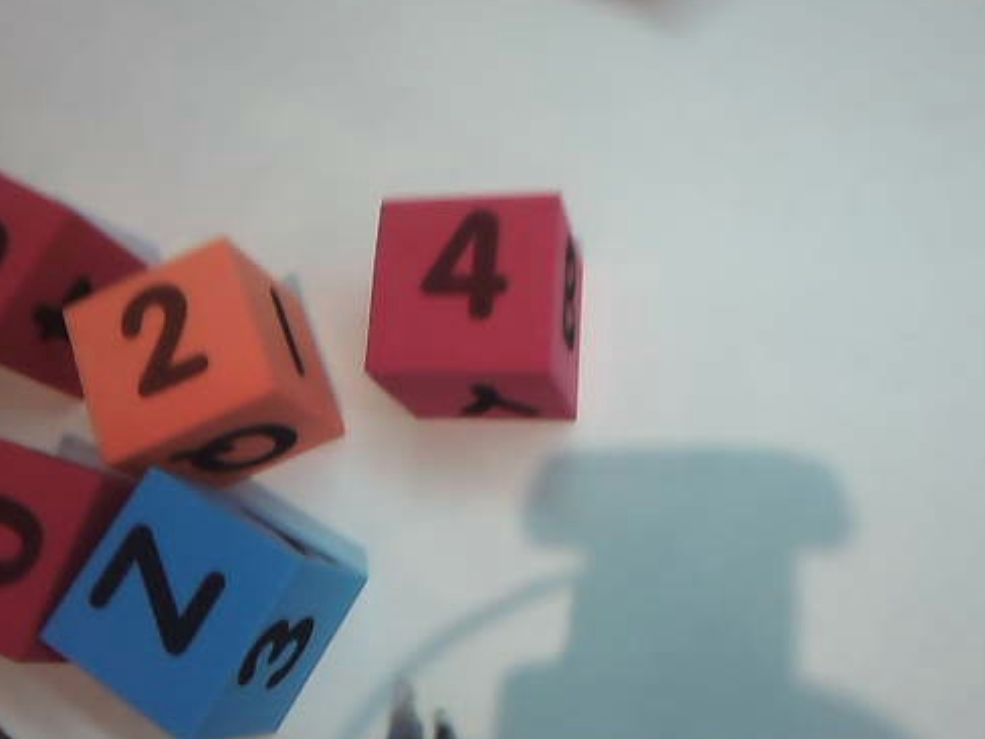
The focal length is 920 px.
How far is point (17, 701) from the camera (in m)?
0.278
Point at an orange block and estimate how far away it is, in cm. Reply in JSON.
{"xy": [204, 382], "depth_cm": 24.1}
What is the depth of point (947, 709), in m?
0.229
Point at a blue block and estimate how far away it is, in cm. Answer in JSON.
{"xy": [208, 604], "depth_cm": 22.2}
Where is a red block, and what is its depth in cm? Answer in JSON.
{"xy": [7, 523], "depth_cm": 24.1}
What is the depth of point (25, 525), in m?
0.240
